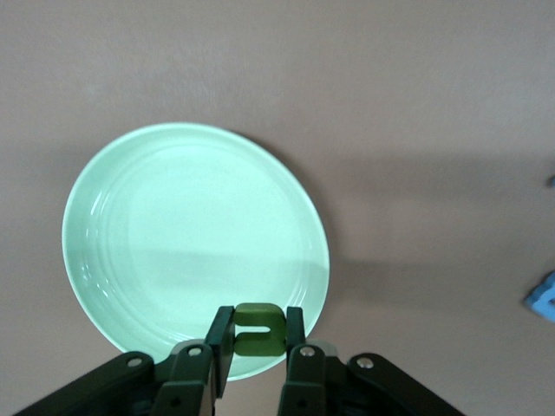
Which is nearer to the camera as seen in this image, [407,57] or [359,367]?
[359,367]

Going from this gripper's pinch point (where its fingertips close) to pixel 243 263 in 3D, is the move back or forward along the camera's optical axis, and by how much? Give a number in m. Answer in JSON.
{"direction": "forward", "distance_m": 0.095}

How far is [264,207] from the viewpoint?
247 mm

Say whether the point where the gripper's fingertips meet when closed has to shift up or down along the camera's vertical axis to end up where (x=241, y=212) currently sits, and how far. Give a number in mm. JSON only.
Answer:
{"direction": "up", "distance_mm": 61}

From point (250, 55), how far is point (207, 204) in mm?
109

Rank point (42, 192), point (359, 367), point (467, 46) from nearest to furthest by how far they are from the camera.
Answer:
point (359, 367), point (467, 46), point (42, 192)

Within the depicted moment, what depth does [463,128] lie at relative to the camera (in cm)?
22.3

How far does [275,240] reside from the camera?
0.252m

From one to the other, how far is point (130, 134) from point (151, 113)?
0.031m

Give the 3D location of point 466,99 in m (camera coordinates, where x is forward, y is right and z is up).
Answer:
(0.218, 0.122, 0.074)

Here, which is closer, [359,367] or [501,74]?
[359,367]

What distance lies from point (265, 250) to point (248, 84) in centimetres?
12.0

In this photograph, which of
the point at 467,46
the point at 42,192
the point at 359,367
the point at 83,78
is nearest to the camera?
the point at 359,367

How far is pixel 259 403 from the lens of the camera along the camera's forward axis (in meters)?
0.297

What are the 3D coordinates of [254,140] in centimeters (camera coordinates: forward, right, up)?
(24.0, -1.8, 5.1)

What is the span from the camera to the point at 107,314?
10.63 inches

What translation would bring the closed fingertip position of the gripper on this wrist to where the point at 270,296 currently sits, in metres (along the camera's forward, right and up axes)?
(0.099, 0.002, -0.004)

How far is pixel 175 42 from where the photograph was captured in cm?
23.0

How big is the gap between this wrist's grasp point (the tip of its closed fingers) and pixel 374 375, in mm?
73

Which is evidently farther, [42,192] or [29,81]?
[42,192]

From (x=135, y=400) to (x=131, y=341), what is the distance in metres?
0.190

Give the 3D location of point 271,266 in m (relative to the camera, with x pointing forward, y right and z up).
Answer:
(0.257, -0.006, -0.042)

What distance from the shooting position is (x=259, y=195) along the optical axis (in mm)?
245

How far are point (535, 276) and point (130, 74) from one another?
1.072 ft

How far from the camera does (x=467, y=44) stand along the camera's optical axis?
211mm

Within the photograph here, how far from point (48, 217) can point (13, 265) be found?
0.204 feet

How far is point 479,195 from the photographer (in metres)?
0.232
